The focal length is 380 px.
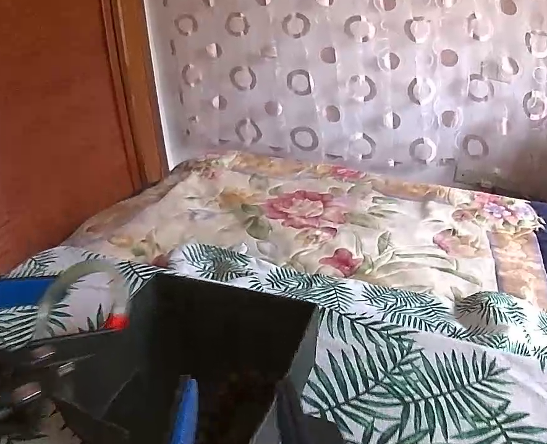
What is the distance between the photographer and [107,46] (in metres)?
1.139

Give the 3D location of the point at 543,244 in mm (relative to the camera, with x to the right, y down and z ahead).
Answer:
(809, 24, 931)

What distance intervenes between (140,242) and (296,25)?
4.907 ft

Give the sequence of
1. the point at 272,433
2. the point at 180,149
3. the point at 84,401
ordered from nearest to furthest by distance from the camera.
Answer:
the point at 272,433
the point at 84,401
the point at 180,149

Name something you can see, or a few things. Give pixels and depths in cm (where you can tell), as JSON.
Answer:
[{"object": "black box", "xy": [227, 323], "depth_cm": 25.9}, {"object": "bangle", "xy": [81, 269]}, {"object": "palm-leaf cloth", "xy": [455, 404], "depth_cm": 21.8}]

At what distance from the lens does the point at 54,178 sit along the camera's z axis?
1015mm

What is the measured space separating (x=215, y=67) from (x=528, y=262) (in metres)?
1.853

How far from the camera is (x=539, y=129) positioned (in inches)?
62.23

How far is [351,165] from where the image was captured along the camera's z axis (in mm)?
2088

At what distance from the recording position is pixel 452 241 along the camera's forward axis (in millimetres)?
964

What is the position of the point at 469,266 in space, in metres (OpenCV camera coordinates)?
(0.488, 0.090, 0.854)

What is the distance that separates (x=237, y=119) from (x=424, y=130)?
3.447ft

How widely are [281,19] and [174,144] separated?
1052mm

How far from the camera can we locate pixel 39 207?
3.177 feet

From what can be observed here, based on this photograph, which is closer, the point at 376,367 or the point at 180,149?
the point at 376,367

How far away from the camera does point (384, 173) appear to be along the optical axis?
2.039 m

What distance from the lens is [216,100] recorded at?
2.163m

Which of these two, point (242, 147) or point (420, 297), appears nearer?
point (420, 297)
